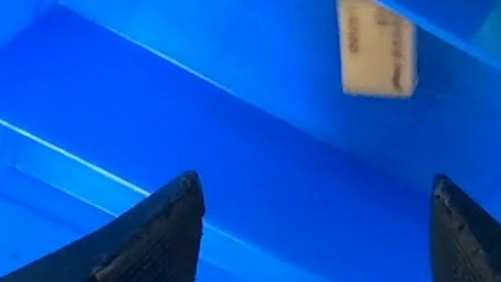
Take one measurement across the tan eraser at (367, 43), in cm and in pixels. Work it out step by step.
Actual size ≈ 2.2 cm
Endpoints: (340, 43), (414, 43)
Apparent size = 414 - 340 = 74 px
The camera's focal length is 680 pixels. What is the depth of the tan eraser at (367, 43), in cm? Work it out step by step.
Distance = focal length × actual size / apparent size = 680 × 2.2 / 74 = 20.2 cm
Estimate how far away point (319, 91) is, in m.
0.226
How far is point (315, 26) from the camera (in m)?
0.213
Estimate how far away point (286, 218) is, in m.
0.204
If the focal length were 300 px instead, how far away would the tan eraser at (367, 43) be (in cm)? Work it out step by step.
Distance = focal length × actual size / apparent size = 300 × 2.2 / 74 = 8.9 cm
